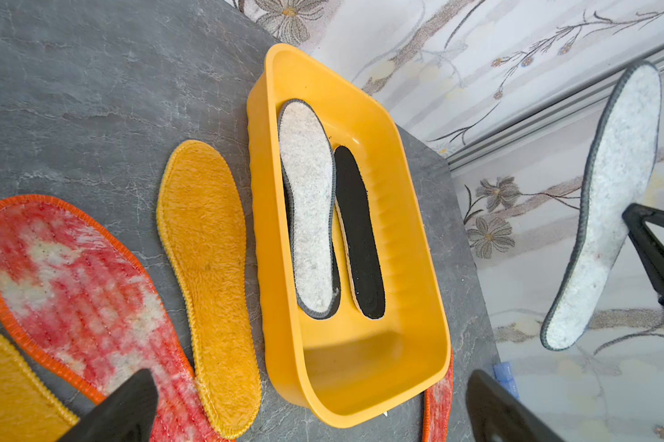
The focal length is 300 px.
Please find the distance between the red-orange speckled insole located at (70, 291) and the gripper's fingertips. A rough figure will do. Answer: approximately 18 cm
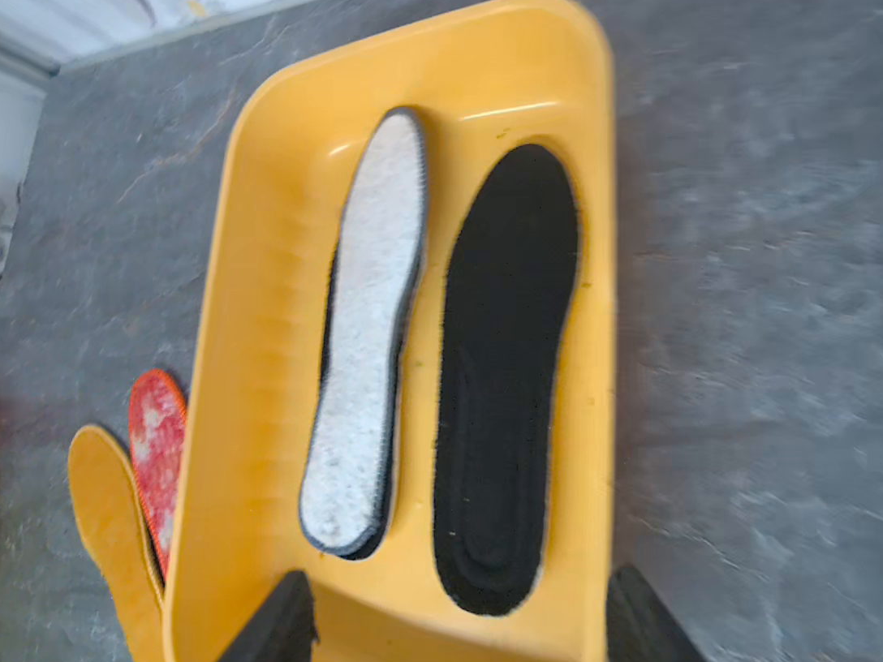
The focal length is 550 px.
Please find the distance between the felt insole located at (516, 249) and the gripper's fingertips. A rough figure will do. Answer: approximately 23 cm
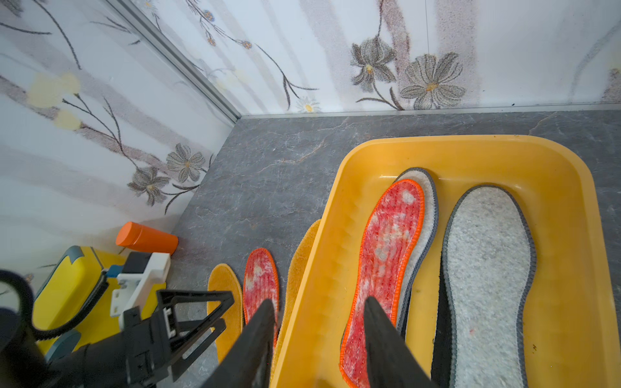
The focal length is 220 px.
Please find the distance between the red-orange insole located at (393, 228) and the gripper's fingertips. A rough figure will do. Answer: approximately 22 cm
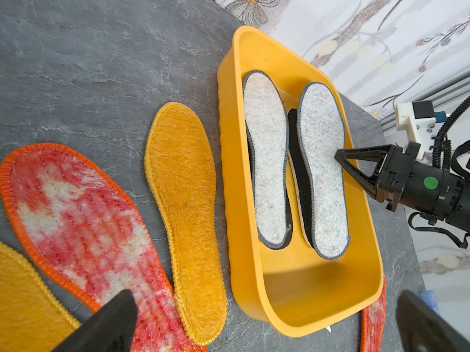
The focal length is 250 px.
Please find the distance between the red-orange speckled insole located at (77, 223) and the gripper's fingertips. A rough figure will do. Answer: approximately 18 cm
